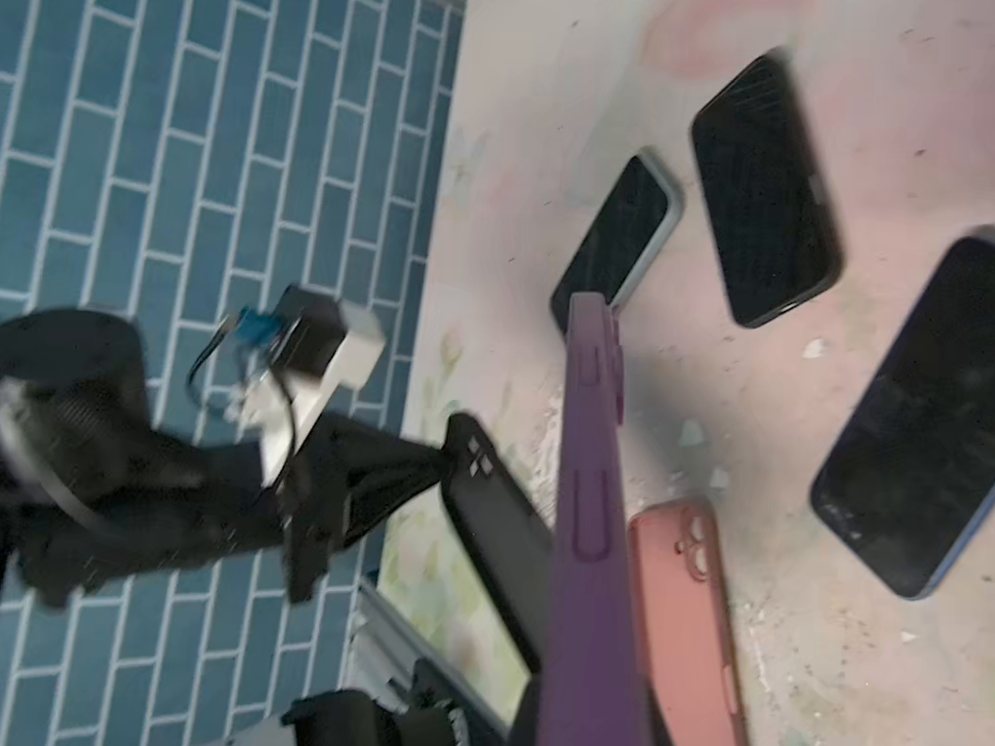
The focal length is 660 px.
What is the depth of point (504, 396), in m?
0.622
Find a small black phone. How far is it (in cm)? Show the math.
Location: (762, 186)
Edge pixels: (734, 78), (791, 307)
Size in pixels = √((791 − 734)² + (307 − 78)²) = 236 px
True size ≈ 14.9 cm
Depth = focal length × true size ÷ size in pixels = 660 × 14.9 ÷ 236 = 41.7 cm
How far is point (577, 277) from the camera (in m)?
0.535
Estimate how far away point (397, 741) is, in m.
0.522
